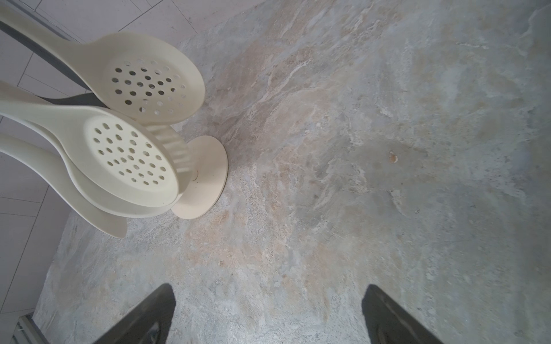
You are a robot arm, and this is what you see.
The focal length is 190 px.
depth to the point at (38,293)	0.57 meters
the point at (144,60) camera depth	0.21 meters
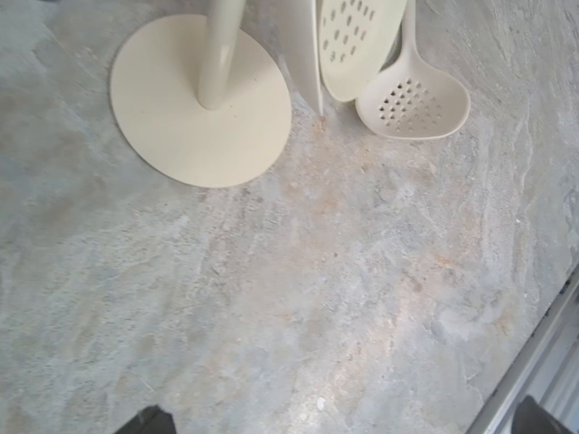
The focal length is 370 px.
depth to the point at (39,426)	0.25 meters
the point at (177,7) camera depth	0.32 meters
